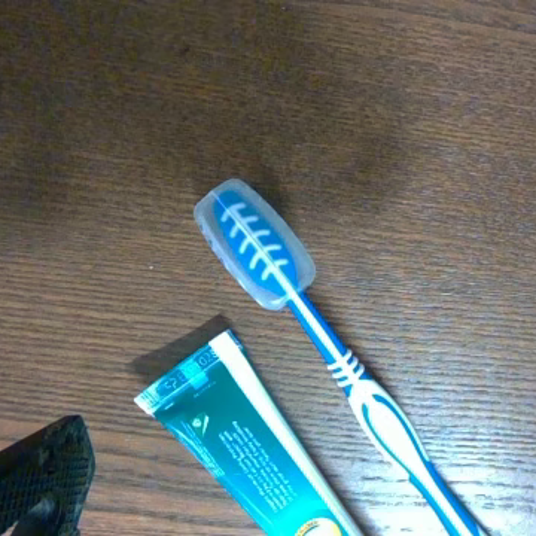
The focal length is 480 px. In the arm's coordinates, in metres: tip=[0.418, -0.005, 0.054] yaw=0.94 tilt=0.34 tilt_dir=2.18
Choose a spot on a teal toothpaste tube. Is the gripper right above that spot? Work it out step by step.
Teal toothpaste tube: pixel (210, 402)
Where the gripper would land: (301, 354)
Error right in the picture ~ -0.028 m
Error up in the picture ~ -0.012 m
Picture right, in the arm's axes = (cos(yaw), sin(yaw)) = (cos(0.94), sin(0.94)) = (0.590, 0.808)
Picture up, in the arm's axes = (-sin(yaw), cos(yaw)) = (-0.808, 0.590)
Move = error right * picture right + error up * picture up = -0.028 * (0.590, 0.808) + (-0.012) * (-0.808, 0.590) = (-0.007, -0.030) m
Goal = tip + move = (0.418, -0.005) + (-0.007, -0.030) = (0.411, -0.035) m
Distance to move = sqrt((-0.007)**2 + (-0.030)**2) = 0.031 m
Lined up (within 0.02 m)? 0.031 >= 0.02, so no
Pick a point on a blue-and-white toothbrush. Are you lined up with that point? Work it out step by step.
Blue-and-white toothbrush: pixel (253, 240)
Where the gripper would land: (301, 354)
Error right in the picture ~ -0.015 m
Error up in the picture ~ 0.037 m
Picture right, in the arm's axes = (cos(yaw), sin(yaw)) = (cos(0.94), sin(0.94)) = (0.590, 0.808)
Picture up, in the arm's axes = (-sin(yaw), cos(yaw)) = (-0.808, 0.590)
Move = error right * picture right + error up * picture up = -0.015 * (0.590, 0.808) + 0.037 * (-0.808, 0.590) = (-0.039, 0.010) m
Goal = tip + move = (0.418, -0.005) + (-0.039, 0.010) = (0.379, 0.005) m
Distance to move = sqrt((-0.039)**2 + 0.010**2) = 0.040 m
Lined up (within 0.02 m)? 0.040 >= 0.02, so no
